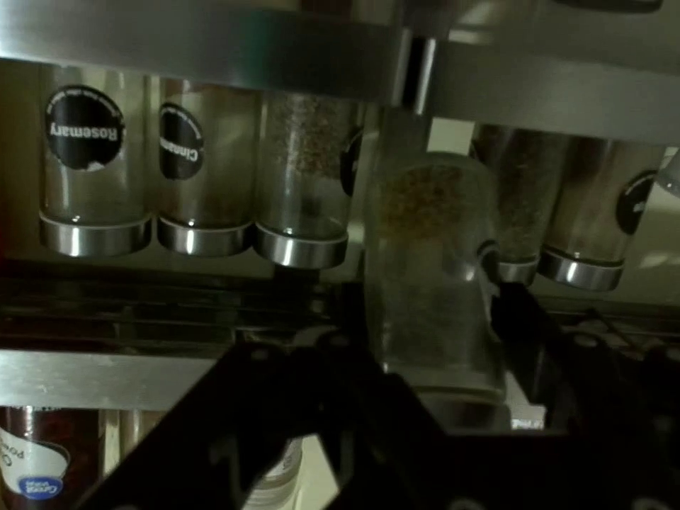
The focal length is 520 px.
<question>Guess how far pixel (x=86, y=147) is from the lens. Roughly is fine. Reply in plain English.</question>
<answer>About 8 inches.</answer>
<question>Pixel (x=132, y=394) and pixel (x=161, y=287): distance? Roughly is fine. Reply in plain English.</question>
<answer>It's about 3 inches.</answer>
<question>Which one is deeper in the image, pixel (x=161, y=287) or pixel (x=267, y=469)? Reply in plain English.</question>
<answer>Pixel (x=161, y=287) is further away.</answer>
<question>Tell me how far it is between pixel (x=251, y=108) and pixel (x=460, y=90). Roughly is fine. Reply in plain English.</question>
<answer>Around 4 inches.</answer>
<question>Is pixel (x=460, y=90) further away from the camera than pixel (x=184, y=142)?</question>
<answer>nope</answer>
<question>depth of pixel (x=251, y=108)
Roughly is fine. Reply in plain English.</question>
<answer>Pixel (x=251, y=108) sits about 9 inches away.</answer>
<question>Find the distance between pixel (x=132, y=394) and the camera. Roughly is fine. Reply in plain English.</question>
<answer>It's about 8 inches away.</answer>
